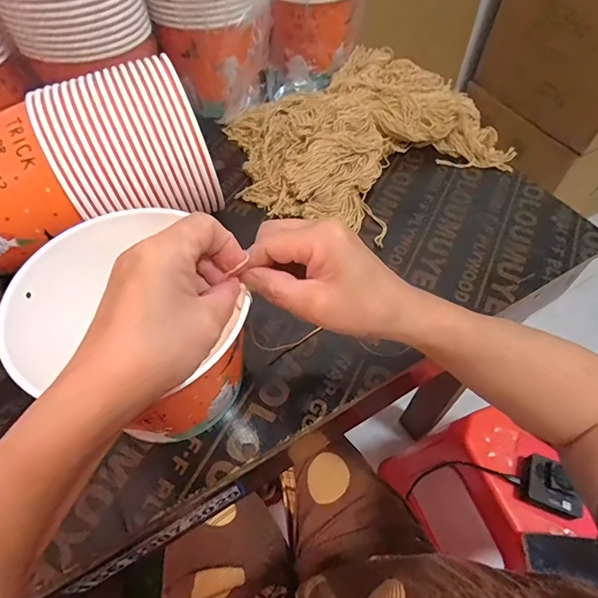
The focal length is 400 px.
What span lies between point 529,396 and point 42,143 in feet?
1.48

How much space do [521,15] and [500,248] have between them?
923 millimetres

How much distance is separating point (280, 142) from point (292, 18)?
0.667ft

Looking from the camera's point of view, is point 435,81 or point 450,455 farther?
point 450,455

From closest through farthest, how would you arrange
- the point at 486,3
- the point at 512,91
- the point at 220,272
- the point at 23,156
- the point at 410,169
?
the point at 220,272
the point at 23,156
the point at 410,169
the point at 486,3
the point at 512,91

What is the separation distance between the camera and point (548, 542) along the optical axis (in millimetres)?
592

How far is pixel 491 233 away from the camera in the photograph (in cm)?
49.4

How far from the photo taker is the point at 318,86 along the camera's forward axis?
2.148ft

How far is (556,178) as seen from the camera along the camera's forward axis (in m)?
1.30

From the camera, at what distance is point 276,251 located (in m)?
0.26

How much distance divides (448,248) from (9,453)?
45.3cm

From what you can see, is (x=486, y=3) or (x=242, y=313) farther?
(x=486, y=3)

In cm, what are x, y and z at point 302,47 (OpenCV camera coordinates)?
(0.5, -37.9, 60.7)

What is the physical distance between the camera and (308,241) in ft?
0.81

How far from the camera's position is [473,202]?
524mm

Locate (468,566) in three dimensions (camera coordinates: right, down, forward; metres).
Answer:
(0.119, 0.187, 0.282)

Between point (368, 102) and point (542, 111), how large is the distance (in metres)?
0.88

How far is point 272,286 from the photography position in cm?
26.2

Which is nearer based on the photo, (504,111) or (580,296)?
(504,111)

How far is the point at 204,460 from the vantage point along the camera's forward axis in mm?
345

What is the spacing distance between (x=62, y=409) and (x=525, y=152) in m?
1.50

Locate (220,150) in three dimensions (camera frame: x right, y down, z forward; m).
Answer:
(-0.112, -0.213, 0.580)

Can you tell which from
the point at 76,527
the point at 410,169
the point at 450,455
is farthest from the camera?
the point at 450,455
